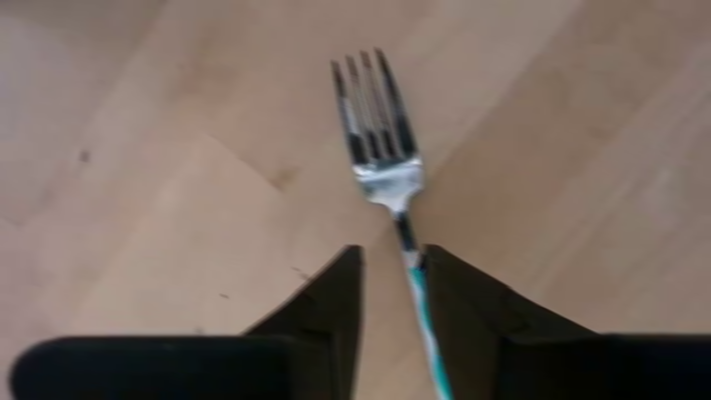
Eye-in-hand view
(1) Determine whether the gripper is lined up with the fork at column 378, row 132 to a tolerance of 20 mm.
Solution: No.
